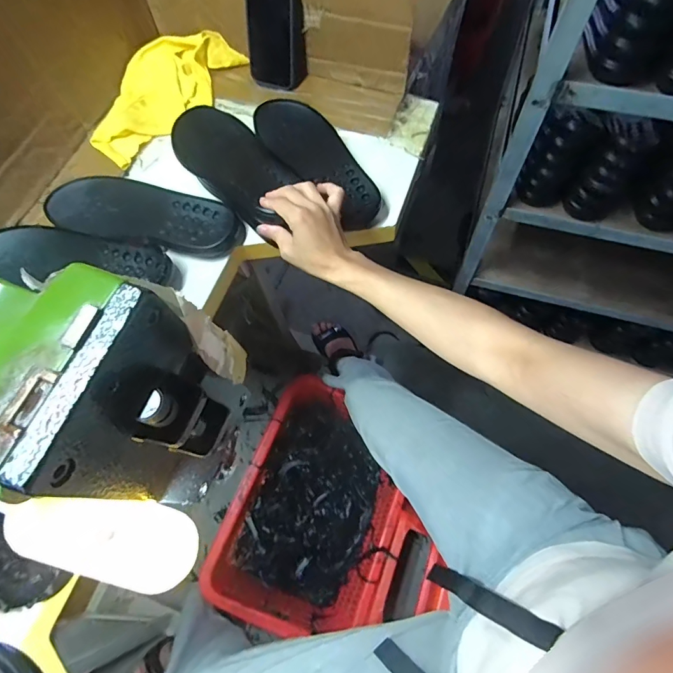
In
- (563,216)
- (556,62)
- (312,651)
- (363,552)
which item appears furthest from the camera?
(363,552)

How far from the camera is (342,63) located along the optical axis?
68.6cm

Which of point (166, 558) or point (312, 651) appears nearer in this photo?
point (166, 558)

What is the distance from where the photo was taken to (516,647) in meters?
0.39

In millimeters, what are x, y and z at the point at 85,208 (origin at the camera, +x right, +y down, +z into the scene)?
(-369, -189, 611)

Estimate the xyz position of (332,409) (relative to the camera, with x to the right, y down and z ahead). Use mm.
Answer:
(-10, 203, 1154)

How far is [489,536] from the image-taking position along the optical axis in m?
0.51

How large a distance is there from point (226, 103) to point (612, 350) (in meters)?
1.12

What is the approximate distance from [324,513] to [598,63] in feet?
3.45

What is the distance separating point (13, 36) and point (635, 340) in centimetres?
133.8

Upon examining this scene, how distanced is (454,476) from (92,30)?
0.88 meters

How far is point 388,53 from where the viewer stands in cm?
64.4

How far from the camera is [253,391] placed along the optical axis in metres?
1.30

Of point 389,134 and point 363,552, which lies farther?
point 363,552

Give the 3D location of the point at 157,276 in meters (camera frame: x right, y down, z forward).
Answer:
(-0.238, -0.080, 0.553)

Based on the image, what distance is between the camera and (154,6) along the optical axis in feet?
2.38

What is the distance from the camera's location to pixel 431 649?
1.641 ft

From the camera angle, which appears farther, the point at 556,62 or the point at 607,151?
the point at 607,151

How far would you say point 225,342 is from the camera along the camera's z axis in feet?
0.72

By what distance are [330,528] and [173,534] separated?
37.57 inches

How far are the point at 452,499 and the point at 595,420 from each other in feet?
0.90

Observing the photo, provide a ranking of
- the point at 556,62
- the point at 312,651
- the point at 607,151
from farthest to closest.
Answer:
1. the point at 607,151
2. the point at 312,651
3. the point at 556,62

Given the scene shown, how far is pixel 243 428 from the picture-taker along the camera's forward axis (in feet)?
4.12
